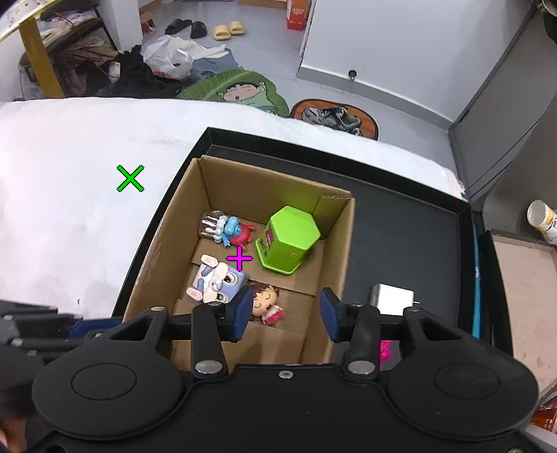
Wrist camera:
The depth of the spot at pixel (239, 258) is 28.7 cm.
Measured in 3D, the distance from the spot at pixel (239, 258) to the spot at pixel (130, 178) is 20.8 cm.
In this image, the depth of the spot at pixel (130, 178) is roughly 32.4 cm.
